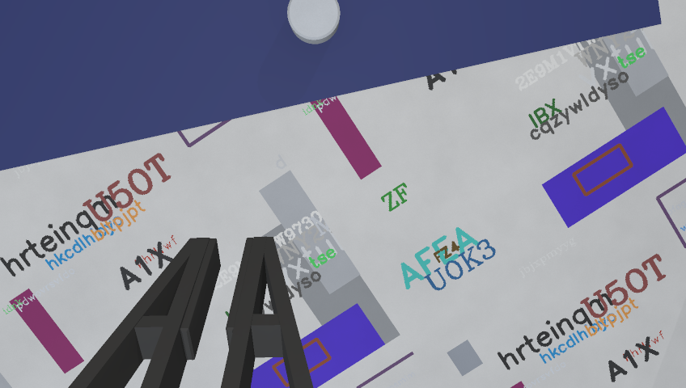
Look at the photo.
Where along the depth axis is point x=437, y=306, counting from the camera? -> I'd estimate 41.7 cm.
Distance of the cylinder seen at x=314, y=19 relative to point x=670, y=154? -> Straight line: 27.4 cm.
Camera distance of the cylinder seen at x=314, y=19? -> That's 36.7 cm.
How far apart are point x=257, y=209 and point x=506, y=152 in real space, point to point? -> Around 18.4 cm, point to point.
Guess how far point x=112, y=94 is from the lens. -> About 39.1 cm.
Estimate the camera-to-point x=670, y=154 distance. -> 40.7 cm.
